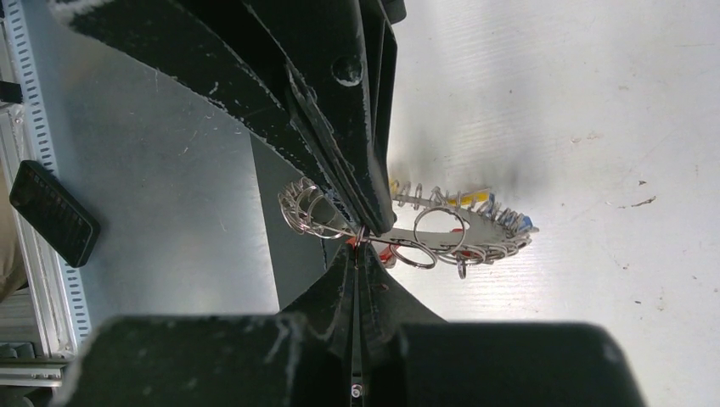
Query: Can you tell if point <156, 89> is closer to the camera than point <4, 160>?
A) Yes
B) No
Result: A
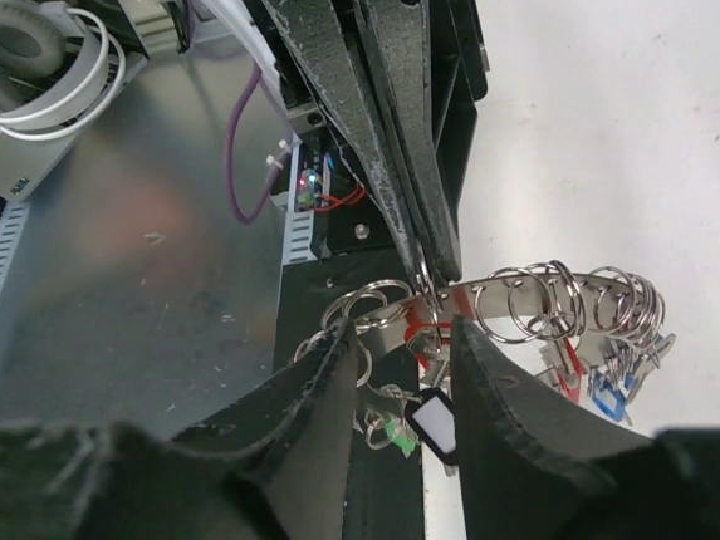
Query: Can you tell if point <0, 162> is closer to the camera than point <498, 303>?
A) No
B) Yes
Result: A
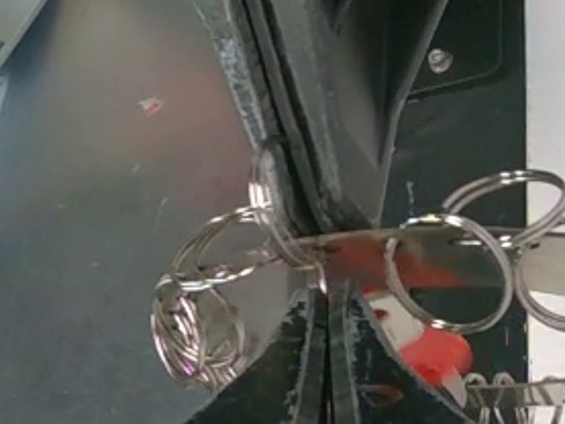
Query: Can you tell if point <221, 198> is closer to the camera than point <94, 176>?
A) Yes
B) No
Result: A
